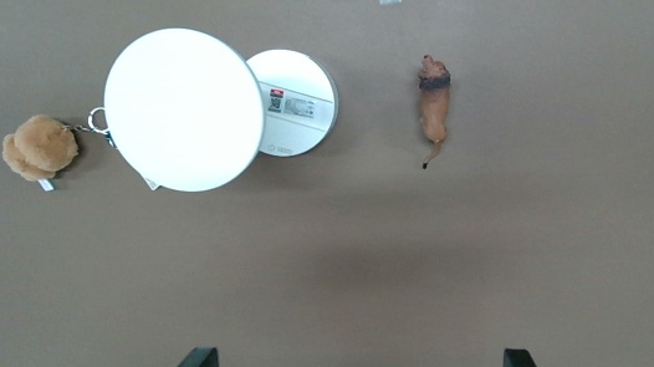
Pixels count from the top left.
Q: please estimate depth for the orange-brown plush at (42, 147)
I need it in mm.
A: 538 millimetres
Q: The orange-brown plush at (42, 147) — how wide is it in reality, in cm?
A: 7.4 centimetres
